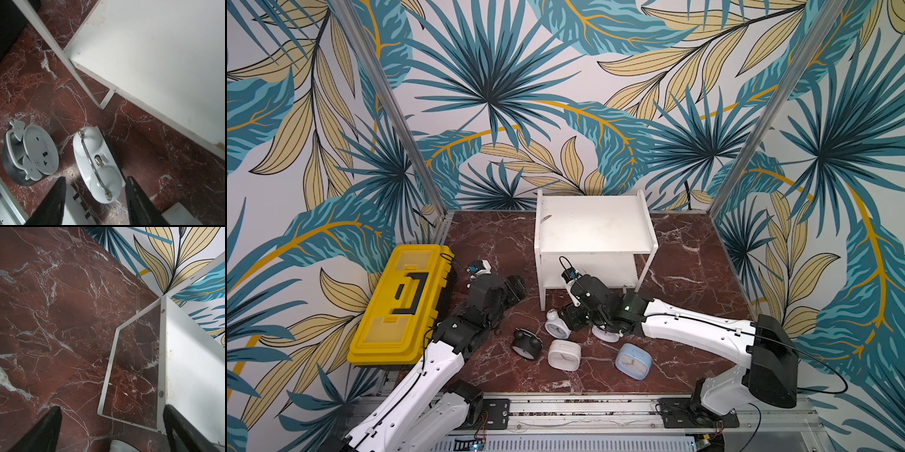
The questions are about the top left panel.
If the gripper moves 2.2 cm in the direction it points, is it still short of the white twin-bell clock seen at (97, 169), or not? Yep.
